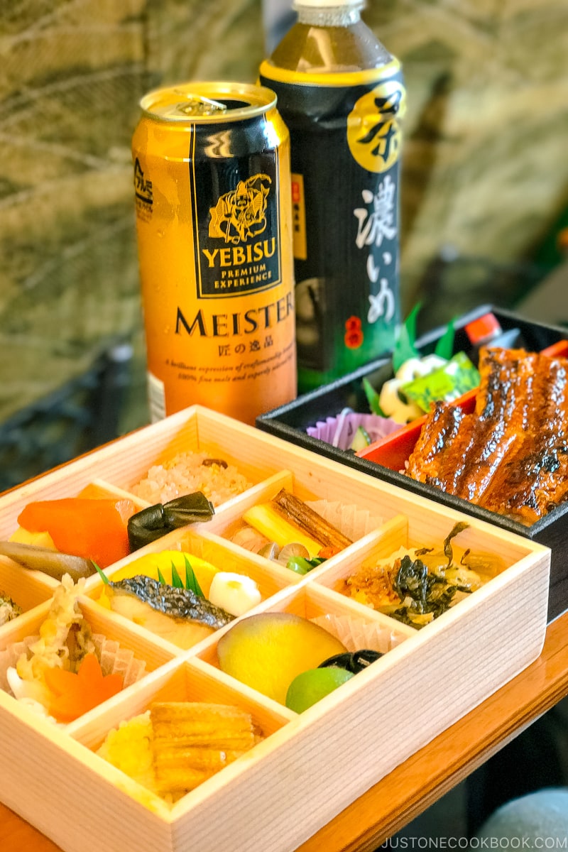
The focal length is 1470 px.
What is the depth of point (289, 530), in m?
0.585
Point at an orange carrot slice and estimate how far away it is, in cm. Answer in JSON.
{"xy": [82, 527], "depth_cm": 56.8}
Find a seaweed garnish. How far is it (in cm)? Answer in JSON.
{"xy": [167, 518], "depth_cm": 57.1}
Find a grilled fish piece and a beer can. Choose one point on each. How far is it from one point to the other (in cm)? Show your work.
Grilled fish piece: at (173, 601), depth: about 53.3 cm
Beer can: at (216, 248), depth: about 61.4 cm
Gap in the image plane: about 13.8 cm
Depth gap = 61.4 - 53.3 = 8.1 cm
Distance = sqrt(gap in the image plane^2 + depth gap^2) = sqrt(13.8^2 + 8.1^2) = 16.0 cm
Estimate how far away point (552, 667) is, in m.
0.550
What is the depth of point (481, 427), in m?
0.629
